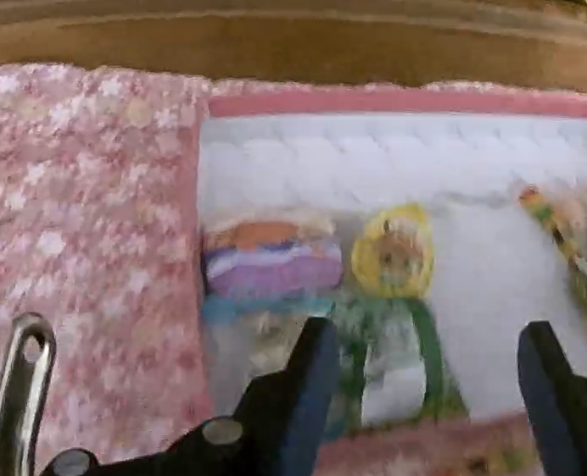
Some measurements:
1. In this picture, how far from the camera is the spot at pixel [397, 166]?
Somewhere near 27.7 cm.
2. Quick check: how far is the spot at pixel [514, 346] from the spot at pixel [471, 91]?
That's roughly 14.8 cm.
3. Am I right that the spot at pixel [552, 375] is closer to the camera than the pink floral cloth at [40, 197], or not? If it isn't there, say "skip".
yes
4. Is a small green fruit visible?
no
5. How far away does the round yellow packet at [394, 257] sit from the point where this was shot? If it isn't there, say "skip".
It's 22.8 cm away.
